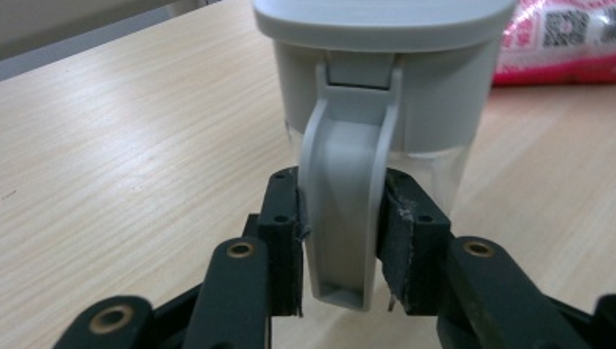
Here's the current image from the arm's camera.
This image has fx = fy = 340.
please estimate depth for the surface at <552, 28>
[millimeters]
206 millimeters
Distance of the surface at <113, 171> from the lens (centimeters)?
22.0 centimeters
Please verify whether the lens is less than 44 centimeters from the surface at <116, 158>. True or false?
true
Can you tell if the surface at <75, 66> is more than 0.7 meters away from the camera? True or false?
false
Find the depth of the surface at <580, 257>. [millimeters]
152 millimeters
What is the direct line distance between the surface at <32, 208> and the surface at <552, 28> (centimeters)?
33.5 centimeters
